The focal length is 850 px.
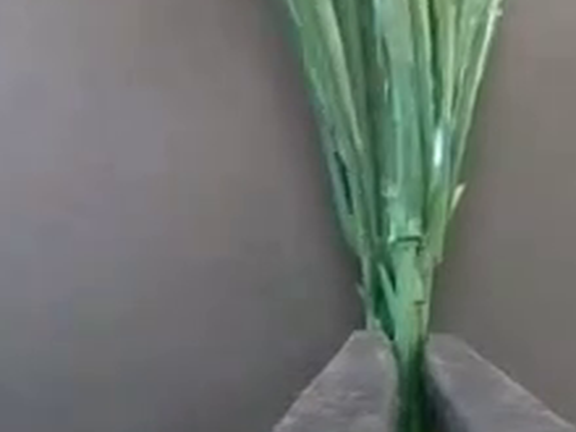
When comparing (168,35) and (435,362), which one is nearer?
(435,362)

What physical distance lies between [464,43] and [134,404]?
6.6 centimetres

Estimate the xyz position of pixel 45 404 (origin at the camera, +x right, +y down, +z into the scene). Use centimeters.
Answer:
(-3.2, 2.5, 11.2)

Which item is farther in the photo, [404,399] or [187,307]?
[187,307]

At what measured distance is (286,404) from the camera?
0.367 feet

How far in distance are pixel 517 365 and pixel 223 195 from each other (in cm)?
4.6

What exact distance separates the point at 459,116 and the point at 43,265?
6.0cm

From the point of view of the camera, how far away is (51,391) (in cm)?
11.3

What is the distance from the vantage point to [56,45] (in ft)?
0.407

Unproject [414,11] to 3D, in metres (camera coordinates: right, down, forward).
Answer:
(0.017, -0.027, 0.111)

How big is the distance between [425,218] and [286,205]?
0.021m

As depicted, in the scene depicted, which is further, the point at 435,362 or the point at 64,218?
the point at 64,218

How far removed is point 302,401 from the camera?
0.274 ft

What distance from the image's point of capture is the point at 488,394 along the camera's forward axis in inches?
3.32

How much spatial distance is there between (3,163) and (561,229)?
79 mm

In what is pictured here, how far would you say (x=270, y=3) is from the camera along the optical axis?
0.408 ft

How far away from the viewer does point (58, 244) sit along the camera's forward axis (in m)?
0.117

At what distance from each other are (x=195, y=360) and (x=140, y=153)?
0.030 metres

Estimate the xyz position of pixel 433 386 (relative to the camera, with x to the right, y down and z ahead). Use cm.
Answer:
(1.5, 1.8, 8.7)

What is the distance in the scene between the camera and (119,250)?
0.385 feet

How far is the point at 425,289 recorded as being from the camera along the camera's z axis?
108 millimetres
